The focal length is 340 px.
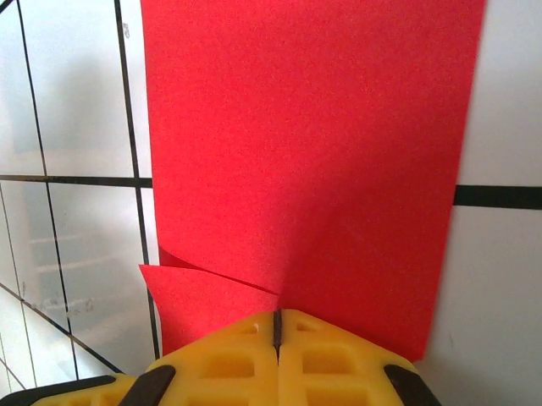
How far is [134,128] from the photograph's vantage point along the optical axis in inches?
5.04

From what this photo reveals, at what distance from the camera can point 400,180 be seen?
6.9 centimetres

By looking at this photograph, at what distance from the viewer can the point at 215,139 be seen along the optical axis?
9.9cm

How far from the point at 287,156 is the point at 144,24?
0.072 m

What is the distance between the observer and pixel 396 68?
0.066 m

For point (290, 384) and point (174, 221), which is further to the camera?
point (174, 221)

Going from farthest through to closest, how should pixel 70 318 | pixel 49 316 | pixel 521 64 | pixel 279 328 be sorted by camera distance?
pixel 49 316
pixel 70 318
pixel 279 328
pixel 521 64

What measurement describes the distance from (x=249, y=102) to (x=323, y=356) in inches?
2.53

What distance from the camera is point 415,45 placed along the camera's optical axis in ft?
0.207

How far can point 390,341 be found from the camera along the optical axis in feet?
0.250

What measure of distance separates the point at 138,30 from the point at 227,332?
106 mm

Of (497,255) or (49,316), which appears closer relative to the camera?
(497,255)

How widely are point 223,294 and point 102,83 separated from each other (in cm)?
10.1

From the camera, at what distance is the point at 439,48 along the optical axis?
0.199 feet

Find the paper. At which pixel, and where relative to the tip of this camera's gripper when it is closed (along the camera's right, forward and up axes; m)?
(313,144), offset (0.008, -0.014, 0.049)

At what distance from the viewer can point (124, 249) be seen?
0.148 m

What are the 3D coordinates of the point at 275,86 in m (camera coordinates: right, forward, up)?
(0.001, 0.082, 0.030)

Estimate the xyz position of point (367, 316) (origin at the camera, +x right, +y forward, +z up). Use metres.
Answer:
(0.023, 0.079, -0.026)
